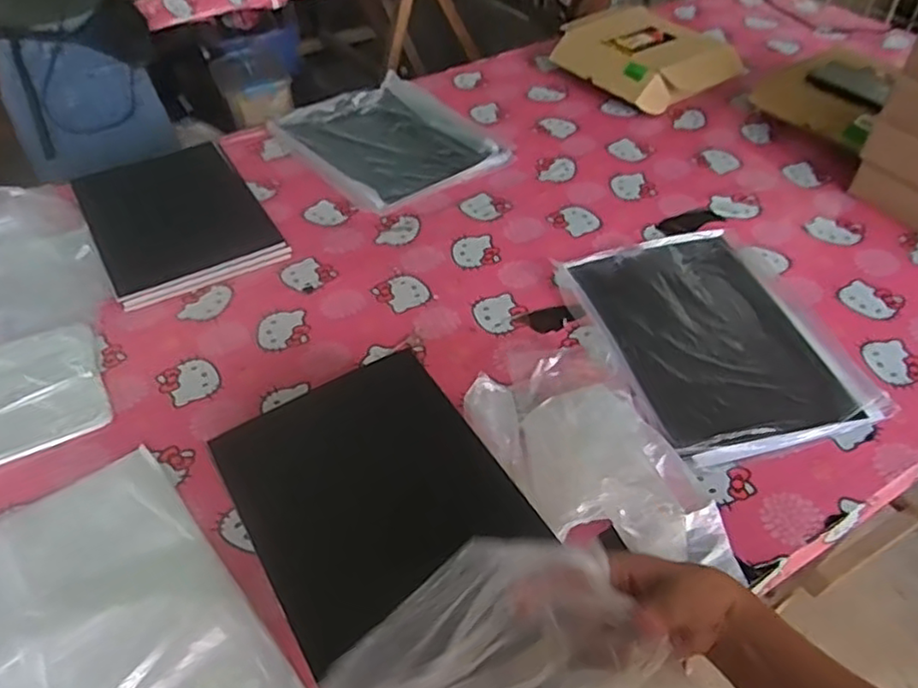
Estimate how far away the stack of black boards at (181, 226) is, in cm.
106.2
